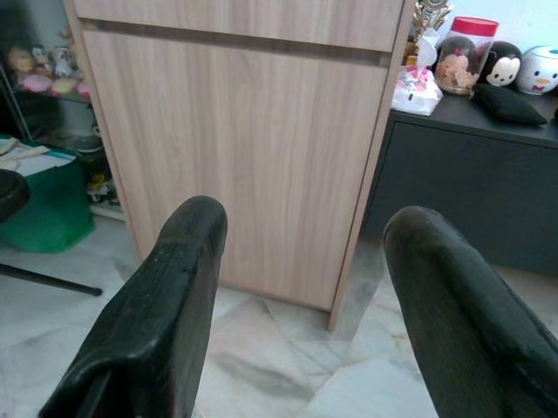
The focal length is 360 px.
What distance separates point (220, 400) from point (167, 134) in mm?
599

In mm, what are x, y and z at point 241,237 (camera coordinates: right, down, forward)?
(-94, 68, 830)

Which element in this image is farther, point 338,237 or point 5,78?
point 5,78

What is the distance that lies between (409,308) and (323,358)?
0.879 m

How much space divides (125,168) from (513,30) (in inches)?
41.32

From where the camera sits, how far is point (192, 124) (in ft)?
2.223

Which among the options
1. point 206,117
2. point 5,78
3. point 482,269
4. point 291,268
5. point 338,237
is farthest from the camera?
point 5,78

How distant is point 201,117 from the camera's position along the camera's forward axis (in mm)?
662

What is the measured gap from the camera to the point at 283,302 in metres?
1.018

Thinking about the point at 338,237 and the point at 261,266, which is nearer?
the point at 338,237

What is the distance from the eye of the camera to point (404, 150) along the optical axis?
77.6cm

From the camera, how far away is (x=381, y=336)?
0.951 metres

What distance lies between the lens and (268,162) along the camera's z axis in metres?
0.684

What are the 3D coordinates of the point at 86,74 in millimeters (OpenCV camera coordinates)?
(-369, -254, 666)

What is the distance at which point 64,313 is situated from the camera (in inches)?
36.98

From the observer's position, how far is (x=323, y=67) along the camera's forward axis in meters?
0.549

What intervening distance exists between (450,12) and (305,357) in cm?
98.6

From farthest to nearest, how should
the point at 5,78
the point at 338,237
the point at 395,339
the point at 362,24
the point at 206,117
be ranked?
the point at 5,78 → the point at 395,339 → the point at 338,237 → the point at 206,117 → the point at 362,24

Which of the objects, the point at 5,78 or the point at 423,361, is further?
the point at 5,78

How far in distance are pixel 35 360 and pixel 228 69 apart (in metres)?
0.824

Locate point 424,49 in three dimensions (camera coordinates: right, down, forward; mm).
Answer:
(298, -333, 733)

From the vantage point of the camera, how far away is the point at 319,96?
0.578 m

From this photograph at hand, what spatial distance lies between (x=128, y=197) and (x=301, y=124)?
1.576 feet
